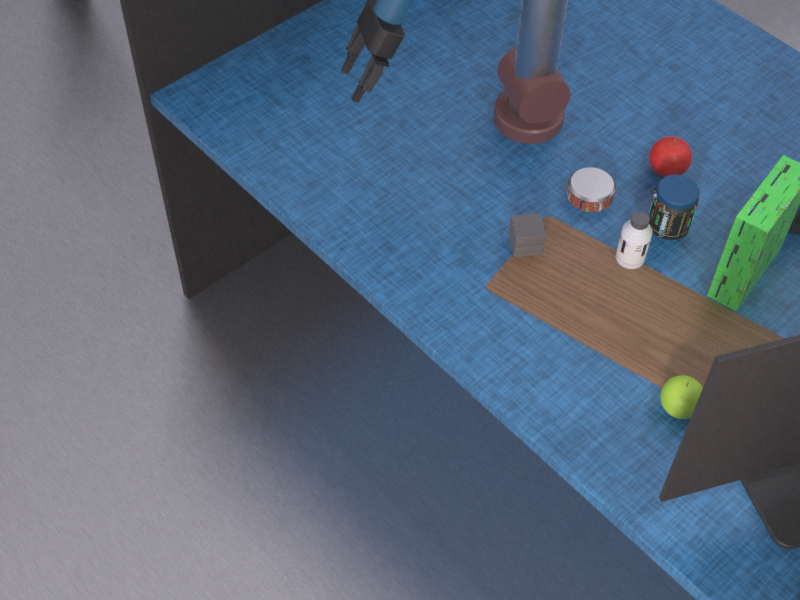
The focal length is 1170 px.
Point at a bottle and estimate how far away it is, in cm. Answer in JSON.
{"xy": [634, 241], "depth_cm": 196.5}
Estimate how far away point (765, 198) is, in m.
1.850
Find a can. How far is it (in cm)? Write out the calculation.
Location: (591, 189)
Edge pixels: (568, 184), (613, 195)
Size in pixels = √((613 - 568)² + (195 - 184)²) = 46 px
Actual size ≈ 8.1 cm
Depth = focal length · actual size / size in pixels = 1170 · 8.1 / 46 = 206.0 cm
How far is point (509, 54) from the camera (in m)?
2.155
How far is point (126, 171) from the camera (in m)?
3.028
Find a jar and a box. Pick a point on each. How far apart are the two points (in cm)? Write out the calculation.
Jar: pixel (673, 207), depth ≈ 199.7 cm
Box: pixel (757, 234), depth ≈ 182.4 cm
Difference in the image plane ≈ 10.6 cm
Depth difference = 199.7 - 182.4 = 17.3 cm
Straight-line distance = √(difference in the image plane² + depth difference²) = √(10.6² + 17.3²) = 20.3 cm
